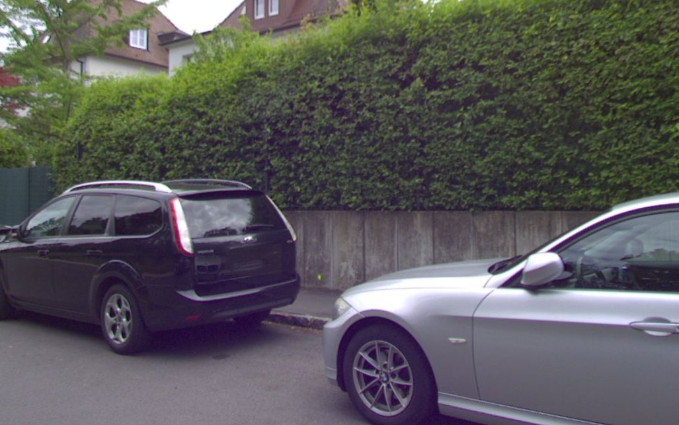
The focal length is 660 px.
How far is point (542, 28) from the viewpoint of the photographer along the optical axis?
7149mm

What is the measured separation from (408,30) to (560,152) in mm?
2579

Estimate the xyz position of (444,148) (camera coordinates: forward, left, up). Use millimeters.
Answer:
(8940, -1417, 846)

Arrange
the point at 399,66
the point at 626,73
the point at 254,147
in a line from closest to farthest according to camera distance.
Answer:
the point at 626,73, the point at 399,66, the point at 254,147

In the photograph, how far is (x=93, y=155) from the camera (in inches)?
476

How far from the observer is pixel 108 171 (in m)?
11.8

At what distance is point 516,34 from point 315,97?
2.97 m

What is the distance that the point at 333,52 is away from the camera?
901 centimetres

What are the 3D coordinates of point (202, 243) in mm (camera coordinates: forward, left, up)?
(5618, 1172, -254)

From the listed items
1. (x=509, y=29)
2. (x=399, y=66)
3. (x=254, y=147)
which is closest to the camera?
(x=509, y=29)

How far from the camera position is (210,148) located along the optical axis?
10367 mm

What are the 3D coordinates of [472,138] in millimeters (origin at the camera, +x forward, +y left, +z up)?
(7368, -1470, 810)

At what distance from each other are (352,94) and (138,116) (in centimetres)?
463

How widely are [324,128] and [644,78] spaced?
13.3 feet

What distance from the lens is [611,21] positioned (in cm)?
664

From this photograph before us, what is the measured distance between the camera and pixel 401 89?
26.5 feet

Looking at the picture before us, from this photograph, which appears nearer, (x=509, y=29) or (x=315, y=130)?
(x=509, y=29)

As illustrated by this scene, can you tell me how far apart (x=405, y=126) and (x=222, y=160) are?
371 centimetres

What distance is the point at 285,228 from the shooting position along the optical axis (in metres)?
6.32

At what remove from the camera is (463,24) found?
26.0 ft

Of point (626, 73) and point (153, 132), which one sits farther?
point (153, 132)

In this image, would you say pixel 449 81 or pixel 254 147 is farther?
pixel 254 147

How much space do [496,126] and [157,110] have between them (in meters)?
6.19
